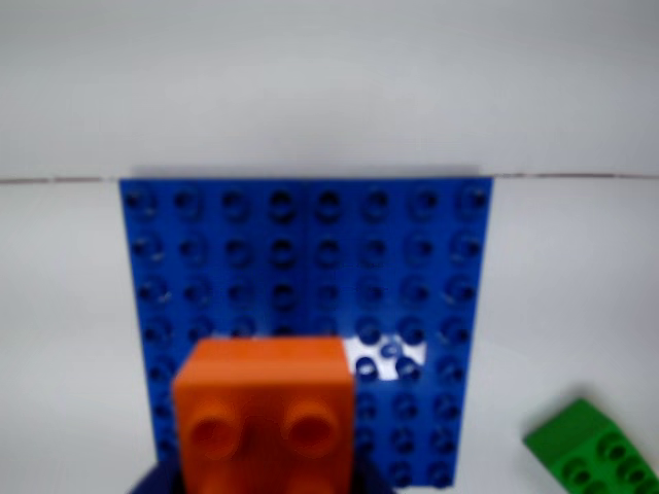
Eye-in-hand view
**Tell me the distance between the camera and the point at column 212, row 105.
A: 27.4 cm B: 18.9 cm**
A

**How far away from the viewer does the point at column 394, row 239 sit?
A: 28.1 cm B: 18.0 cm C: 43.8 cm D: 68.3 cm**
A

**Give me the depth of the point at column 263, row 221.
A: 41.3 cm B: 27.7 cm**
B

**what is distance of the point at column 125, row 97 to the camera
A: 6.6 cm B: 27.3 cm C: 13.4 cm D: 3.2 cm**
B

